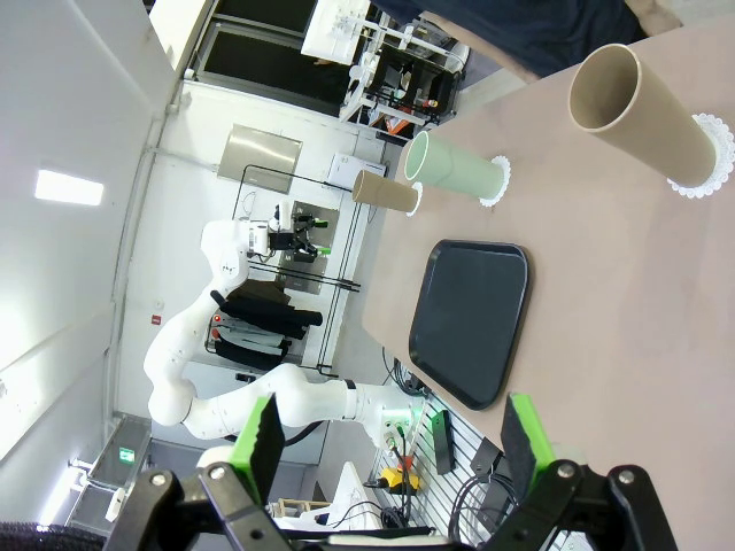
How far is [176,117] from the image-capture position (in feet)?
13.26

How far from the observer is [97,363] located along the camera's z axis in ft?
12.00

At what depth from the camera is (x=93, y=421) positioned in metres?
3.63

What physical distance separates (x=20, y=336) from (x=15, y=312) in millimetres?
197

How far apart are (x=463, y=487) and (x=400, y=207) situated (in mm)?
697

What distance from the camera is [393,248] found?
1.14 metres

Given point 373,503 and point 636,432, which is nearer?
point 636,432

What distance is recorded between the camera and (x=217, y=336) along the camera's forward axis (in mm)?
4176

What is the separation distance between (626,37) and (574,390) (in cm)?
65.7

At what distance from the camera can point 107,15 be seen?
6.780 ft

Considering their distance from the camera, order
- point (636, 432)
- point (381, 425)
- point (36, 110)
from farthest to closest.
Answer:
1. point (36, 110)
2. point (381, 425)
3. point (636, 432)

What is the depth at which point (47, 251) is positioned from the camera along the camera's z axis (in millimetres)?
2341

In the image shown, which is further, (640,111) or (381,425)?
(381,425)

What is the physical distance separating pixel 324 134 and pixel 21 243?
338.0cm

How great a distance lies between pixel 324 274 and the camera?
4.66 meters

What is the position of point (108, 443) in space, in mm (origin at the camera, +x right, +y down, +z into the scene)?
(-2983, 1780, 3810)

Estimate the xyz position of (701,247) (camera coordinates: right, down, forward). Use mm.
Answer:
(327, -40, 309)

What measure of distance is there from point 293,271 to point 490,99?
2870 mm

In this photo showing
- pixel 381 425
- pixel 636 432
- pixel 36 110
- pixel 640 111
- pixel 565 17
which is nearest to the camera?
pixel 640 111

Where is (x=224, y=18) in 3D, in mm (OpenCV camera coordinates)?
(-1737, -3243, 3984)

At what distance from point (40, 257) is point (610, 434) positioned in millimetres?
3227

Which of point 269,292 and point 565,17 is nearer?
point 565,17

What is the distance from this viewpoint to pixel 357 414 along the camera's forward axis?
1.09m
